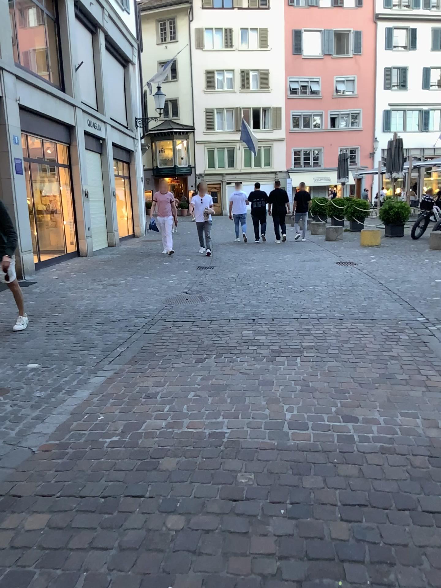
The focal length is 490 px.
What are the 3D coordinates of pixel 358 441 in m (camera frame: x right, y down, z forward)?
(0.72, 0.80, 2.54)

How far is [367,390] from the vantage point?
3.22 meters

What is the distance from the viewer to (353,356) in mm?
3949

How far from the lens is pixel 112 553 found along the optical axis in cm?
180

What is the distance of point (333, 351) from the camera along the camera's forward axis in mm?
4082

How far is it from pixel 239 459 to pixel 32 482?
3.29ft

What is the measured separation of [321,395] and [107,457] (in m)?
1.41

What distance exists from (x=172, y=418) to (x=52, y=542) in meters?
1.13

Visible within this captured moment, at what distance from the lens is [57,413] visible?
314 centimetres

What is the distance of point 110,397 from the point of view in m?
3.35

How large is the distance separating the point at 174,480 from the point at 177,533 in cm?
37

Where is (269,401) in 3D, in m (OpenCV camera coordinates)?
(0.31, 0.73, 3.10)

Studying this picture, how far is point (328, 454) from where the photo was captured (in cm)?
242

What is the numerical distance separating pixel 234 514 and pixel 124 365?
222 centimetres

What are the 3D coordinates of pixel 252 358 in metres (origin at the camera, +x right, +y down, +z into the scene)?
(0.27, 0.58, 4.00)

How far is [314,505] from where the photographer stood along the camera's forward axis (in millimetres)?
2016

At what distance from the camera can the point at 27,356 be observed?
14.3 ft
